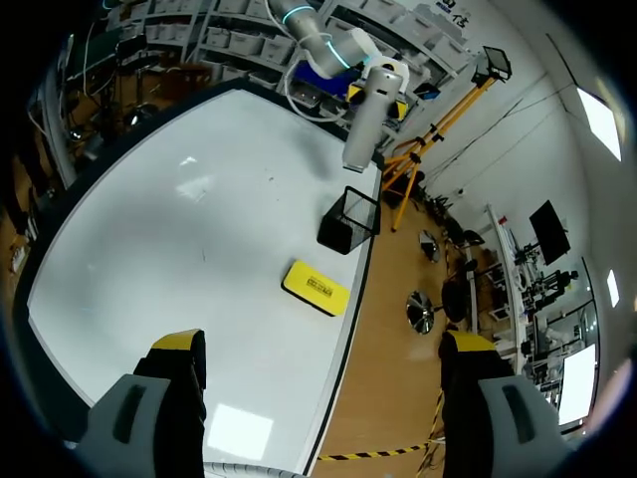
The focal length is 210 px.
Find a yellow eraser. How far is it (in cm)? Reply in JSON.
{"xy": [304, 283], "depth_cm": 33.1}
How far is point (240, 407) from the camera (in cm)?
21.0
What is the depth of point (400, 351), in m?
1.300
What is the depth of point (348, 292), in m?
0.360
